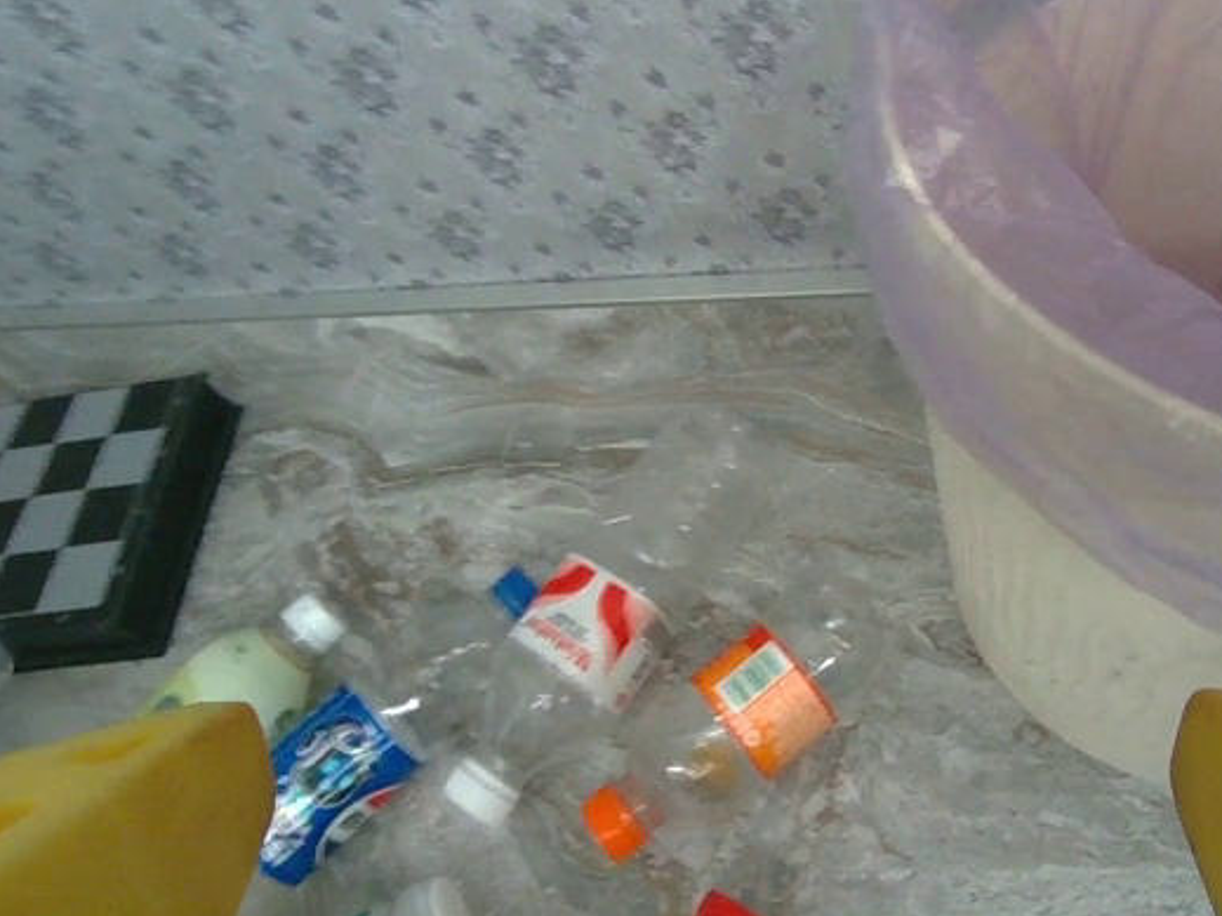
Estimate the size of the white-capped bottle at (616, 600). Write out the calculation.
Actual size ≈ 23.0 cm
Edge pixels: (467, 811), (744, 422)
Size in pixels = √((744 − 467)² + (811 − 422)²) = 478 px
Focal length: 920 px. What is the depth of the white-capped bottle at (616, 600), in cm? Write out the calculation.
Depth = focal length × actual size ÷ size in pixels = 920 × 23.0 ÷ 478 = 44.3 cm
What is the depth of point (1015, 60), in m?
0.306
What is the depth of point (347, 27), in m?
0.510
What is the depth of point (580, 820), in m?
0.436
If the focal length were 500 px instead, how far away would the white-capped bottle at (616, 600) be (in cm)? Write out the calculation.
Depth = focal length × actual size ÷ size in pixels = 500 × 23.0 ÷ 478 = 24.1 cm
